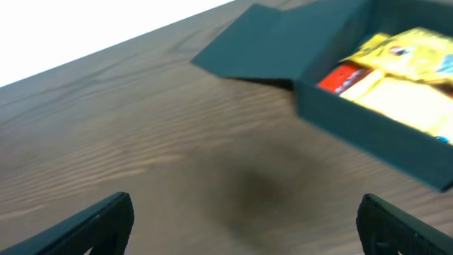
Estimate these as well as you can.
Would the yellow packet at pixel x=420, y=55 remain out ahead of the end effector after it moves 40 cm forward?
Answer: no
I need the distance between the fingertips and the dark box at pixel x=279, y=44.
Answer: Approximately 36.1 cm.
On the wrist camera, does the arm need to shift up or down to be pointed dead at the yellow packet at pixel x=420, y=55?
Answer: Up, in the camera frame.
how much do we shift the wrist sideways to center the fingers on the yellow packet at pixel x=420, y=55
Answer: That's 21.7 cm to the right.
